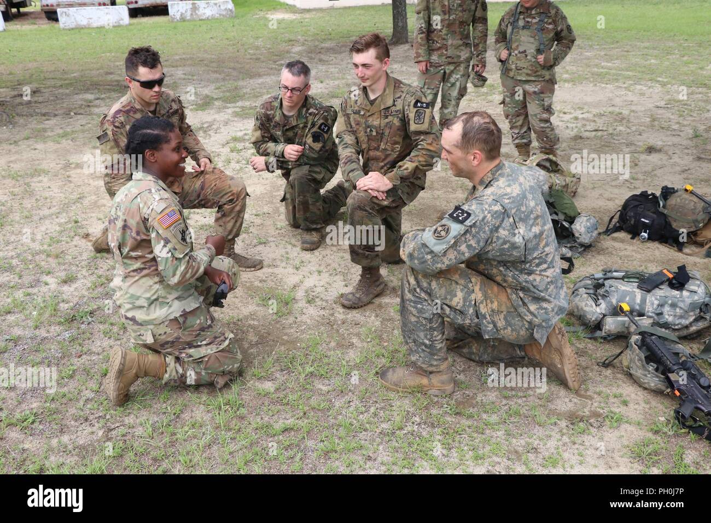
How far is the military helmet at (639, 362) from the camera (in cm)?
364.3
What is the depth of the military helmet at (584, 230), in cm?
535.2
